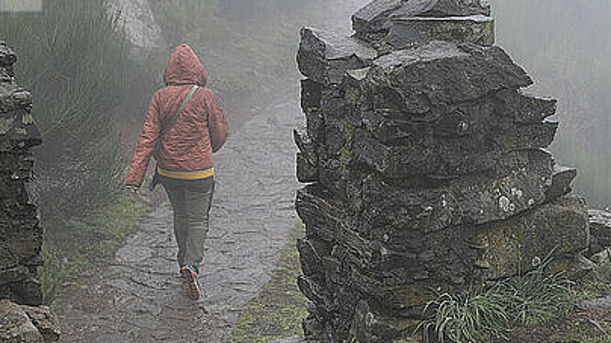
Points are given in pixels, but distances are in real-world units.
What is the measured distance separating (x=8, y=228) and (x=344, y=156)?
2314mm

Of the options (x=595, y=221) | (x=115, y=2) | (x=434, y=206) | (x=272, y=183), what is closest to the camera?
(x=434, y=206)

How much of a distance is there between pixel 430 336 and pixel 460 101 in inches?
61.5

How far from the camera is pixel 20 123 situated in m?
4.88

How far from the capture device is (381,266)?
17.9 feet

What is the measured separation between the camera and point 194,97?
803 cm

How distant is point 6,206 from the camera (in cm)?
490

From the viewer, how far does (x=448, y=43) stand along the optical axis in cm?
555

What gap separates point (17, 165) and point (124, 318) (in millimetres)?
3217

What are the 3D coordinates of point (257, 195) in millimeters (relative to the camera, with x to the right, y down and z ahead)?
(-684, 346, 11701)

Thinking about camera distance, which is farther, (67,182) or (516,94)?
(67,182)

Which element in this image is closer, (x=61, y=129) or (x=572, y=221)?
(x=572, y=221)

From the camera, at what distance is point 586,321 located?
5.45 metres

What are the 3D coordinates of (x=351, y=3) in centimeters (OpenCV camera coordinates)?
(118, -431, 2098)

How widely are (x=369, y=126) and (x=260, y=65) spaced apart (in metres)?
12.0

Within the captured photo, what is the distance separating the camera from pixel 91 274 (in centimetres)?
878

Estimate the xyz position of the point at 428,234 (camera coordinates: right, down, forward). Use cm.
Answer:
(81, 42, 545)

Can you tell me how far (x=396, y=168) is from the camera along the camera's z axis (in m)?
5.30

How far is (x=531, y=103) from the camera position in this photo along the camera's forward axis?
18.6ft

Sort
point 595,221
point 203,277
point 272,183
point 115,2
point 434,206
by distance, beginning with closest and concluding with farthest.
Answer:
1. point 434,206
2. point 595,221
3. point 203,277
4. point 272,183
5. point 115,2

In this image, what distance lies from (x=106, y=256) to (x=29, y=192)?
443 centimetres

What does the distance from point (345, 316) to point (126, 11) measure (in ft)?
34.2

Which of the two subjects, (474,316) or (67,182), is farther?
(67,182)
